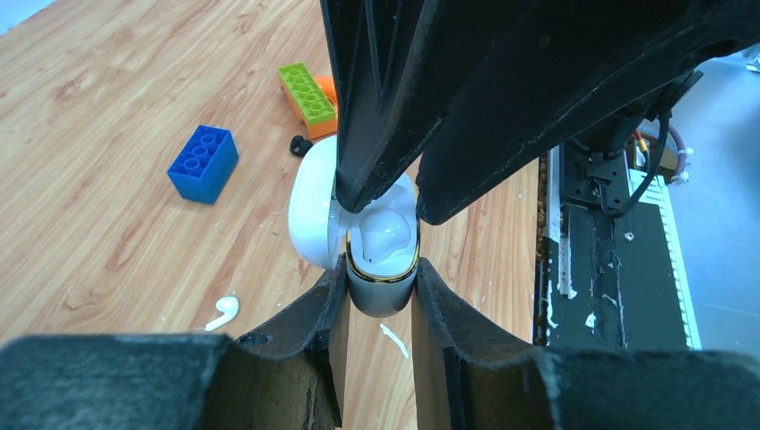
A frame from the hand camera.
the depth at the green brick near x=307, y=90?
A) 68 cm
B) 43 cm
B) 43 cm
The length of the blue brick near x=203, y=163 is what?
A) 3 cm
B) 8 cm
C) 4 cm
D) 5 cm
B) 8 cm
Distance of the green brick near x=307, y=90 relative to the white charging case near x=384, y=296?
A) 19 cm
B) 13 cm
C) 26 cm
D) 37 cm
D) 37 cm
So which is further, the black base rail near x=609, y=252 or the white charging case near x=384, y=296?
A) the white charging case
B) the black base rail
B) the black base rail
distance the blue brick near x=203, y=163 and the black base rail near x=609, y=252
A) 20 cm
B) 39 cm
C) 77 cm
B) 39 cm
